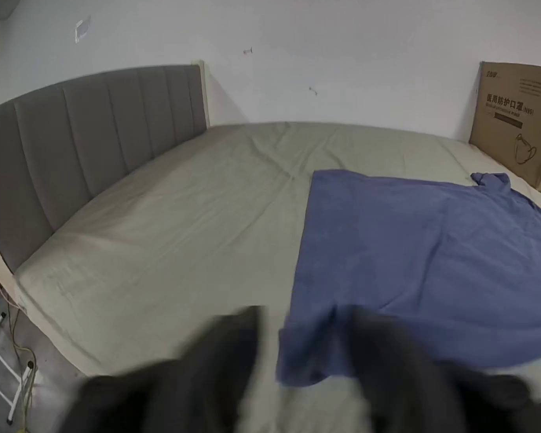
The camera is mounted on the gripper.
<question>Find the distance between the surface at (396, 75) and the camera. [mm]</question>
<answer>Close to 844 millimeters.</answer>
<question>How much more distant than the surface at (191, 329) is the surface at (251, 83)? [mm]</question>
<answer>The gap is 829 millimeters.</answer>
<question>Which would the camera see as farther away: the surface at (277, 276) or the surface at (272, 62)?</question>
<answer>The surface at (272, 62) sits farther back.</answer>
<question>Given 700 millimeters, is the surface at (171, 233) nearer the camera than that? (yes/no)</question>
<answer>Yes.</answer>
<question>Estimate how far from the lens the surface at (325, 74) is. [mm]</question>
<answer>940 millimeters from the camera.</answer>
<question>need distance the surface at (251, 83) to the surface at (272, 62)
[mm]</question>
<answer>Straight line: 156 millimeters.</answer>
